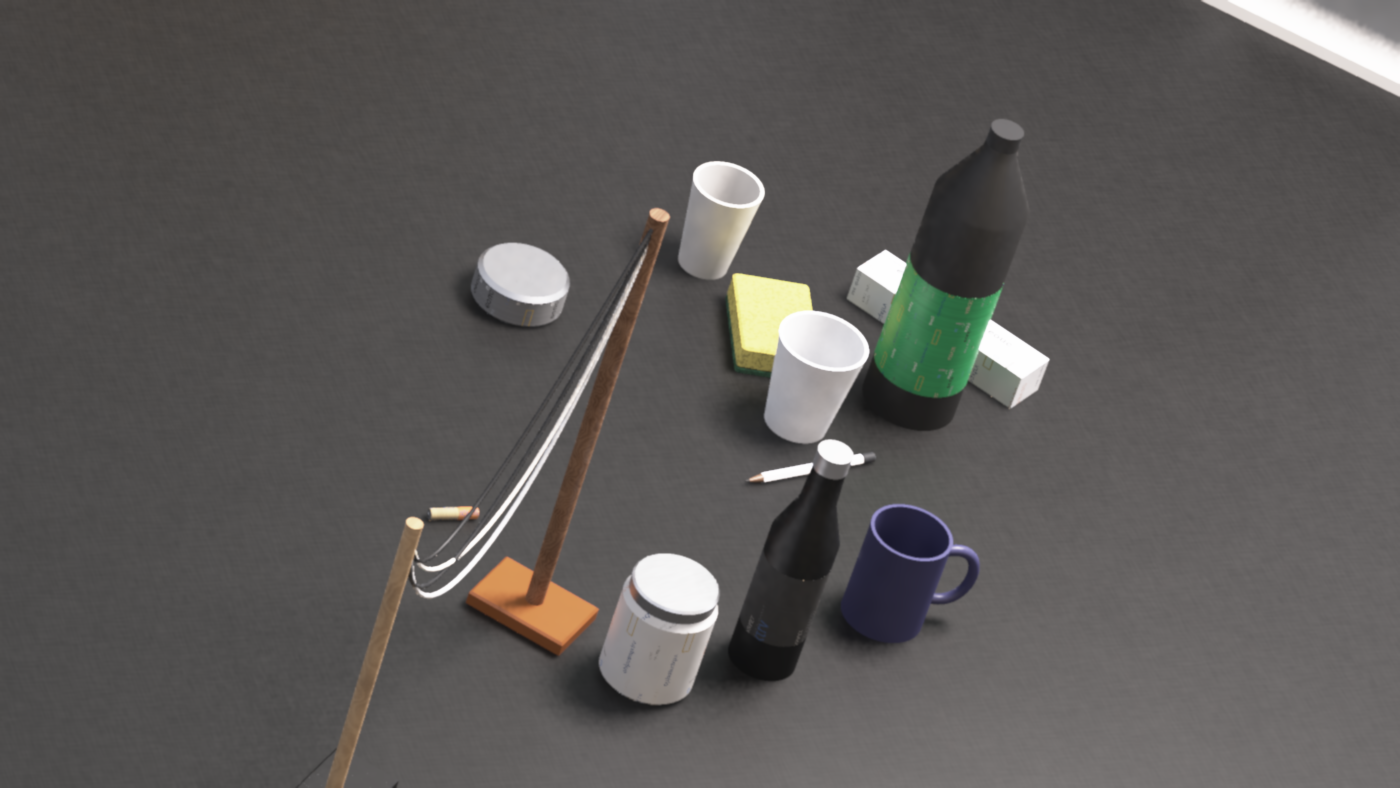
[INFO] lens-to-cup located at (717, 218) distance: 5.3 metres
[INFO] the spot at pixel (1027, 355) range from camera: 5.3 metres
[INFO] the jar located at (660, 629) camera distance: 4.8 metres
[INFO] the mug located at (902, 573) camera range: 5.0 metres
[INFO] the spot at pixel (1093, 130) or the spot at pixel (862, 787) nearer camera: the spot at pixel (862, 787)
